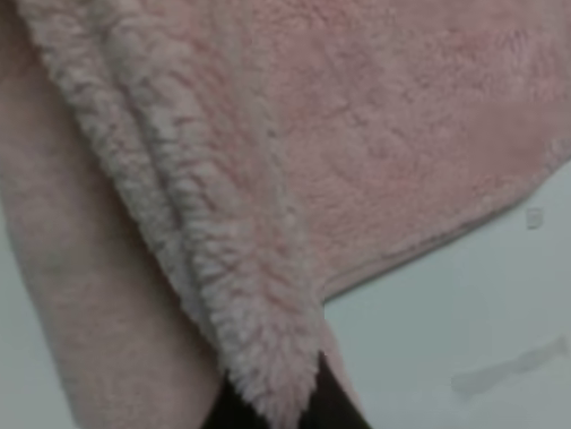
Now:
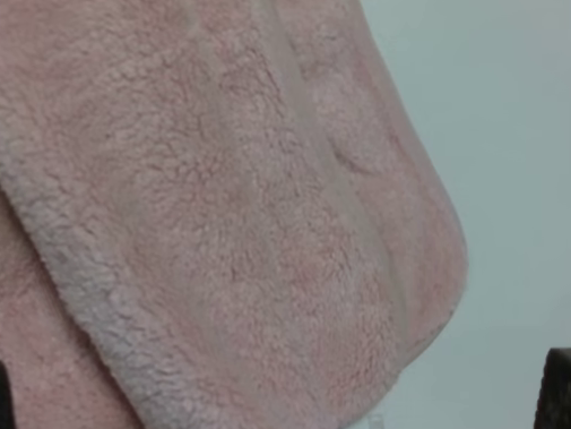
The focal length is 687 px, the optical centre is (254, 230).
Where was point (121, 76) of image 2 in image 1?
out of view
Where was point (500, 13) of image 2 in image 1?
out of view
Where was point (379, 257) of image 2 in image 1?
[559, 29]
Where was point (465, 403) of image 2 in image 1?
out of view
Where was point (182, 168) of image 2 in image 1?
out of view
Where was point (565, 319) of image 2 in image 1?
out of view
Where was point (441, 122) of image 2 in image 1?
out of view
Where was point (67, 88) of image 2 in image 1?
out of view
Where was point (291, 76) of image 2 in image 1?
out of view
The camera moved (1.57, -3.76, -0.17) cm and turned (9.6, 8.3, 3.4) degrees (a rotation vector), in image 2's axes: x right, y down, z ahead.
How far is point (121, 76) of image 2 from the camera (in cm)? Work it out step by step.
In image 1: out of view, so can't triangulate
Depth by eye ≈ 18.2 cm
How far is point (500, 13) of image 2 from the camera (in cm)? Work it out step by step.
In image 1: out of view, so can't triangulate
Depth by eye ≈ 25.5 cm
